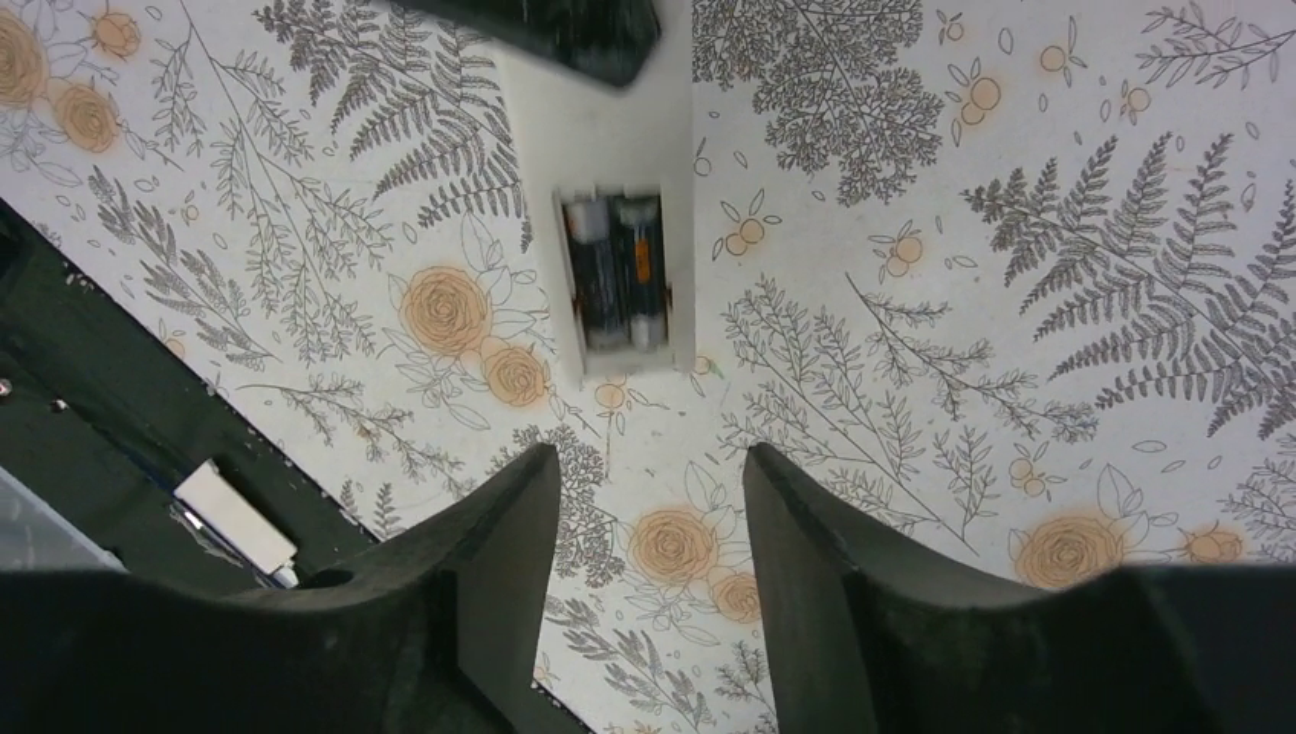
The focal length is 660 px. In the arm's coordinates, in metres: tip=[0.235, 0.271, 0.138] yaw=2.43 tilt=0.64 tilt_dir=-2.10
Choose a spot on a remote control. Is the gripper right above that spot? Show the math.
Remote control: pixel (604, 129)
Spot straight below the gripper: (696, 340)
Gap right in the picture ≈ -0.007 m
Gap up in the picture ≈ 0.069 m
Picture right, in the arm's axes = (cos(yaw), sin(yaw)) = (cos(2.43), sin(2.43)) = (-0.757, 0.653)
Picture up, in the arm's axes = (-sin(yaw), cos(yaw)) = (-0.653, -0.757)
Move = gap right × picture right + gap up × picture up = -0.007 × (-0.757, 0.653) + 0.069 × (-0.653, -0.757) = (-0.040, -0.057) m
Target = tip + move = (0.235, 0.271) + (-0.040, -0.057) = (0.195, 0.214) m
Length of the move = √((-0.040)² + (-0.057)²) = 0.070 m
Lined up (within 0.02 m)? 0.070 ≥ 0.02, so no
